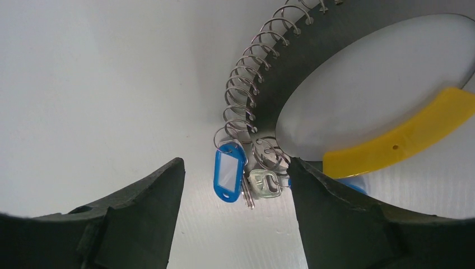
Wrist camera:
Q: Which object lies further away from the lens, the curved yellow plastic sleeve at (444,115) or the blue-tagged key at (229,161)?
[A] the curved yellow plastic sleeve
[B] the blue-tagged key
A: [B]
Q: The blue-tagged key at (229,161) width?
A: 2.0cm
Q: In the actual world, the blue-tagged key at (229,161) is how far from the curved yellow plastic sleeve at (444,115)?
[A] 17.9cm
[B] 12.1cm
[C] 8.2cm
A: [B]
